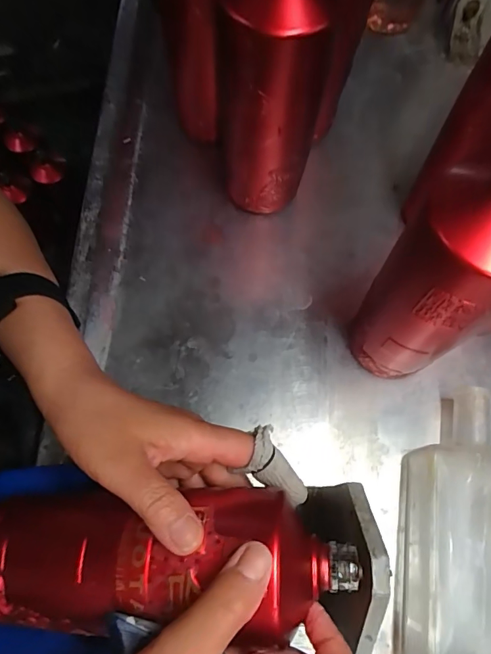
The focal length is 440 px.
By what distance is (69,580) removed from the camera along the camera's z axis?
0.224 meters

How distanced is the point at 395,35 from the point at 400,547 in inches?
23.94

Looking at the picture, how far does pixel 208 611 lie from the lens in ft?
0.580

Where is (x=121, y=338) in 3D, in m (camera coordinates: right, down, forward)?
(-0.111, 0.013, 0.396)

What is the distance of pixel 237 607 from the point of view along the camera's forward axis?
17.6 cm

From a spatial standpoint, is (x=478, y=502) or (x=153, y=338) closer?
(x=478, y=502)

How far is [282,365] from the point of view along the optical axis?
393 millimetres

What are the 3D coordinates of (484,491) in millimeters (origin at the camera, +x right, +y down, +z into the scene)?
(177, 123, 308)

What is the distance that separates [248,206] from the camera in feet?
1.457

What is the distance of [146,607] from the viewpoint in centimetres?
20.3

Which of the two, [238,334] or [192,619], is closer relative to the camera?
[192,619]

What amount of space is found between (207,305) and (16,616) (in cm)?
27.5

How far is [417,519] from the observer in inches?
12.45

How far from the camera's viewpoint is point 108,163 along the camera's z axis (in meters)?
0.464

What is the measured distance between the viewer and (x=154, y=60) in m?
0.495

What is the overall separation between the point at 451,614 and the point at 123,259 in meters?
0.393

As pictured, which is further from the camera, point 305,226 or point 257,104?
point 305,226

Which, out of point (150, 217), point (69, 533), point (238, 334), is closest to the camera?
point (69, 533)

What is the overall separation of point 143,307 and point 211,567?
0.850 feet

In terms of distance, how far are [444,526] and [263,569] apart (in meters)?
0.181

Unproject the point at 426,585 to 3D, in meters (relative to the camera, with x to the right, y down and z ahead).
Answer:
(0.131, 0.188, 0.295)

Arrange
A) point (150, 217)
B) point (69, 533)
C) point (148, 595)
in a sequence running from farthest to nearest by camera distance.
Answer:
1. point (150, 217)
2. point (69, 533)
3. point (148, 595)

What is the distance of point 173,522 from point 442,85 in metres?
0.590
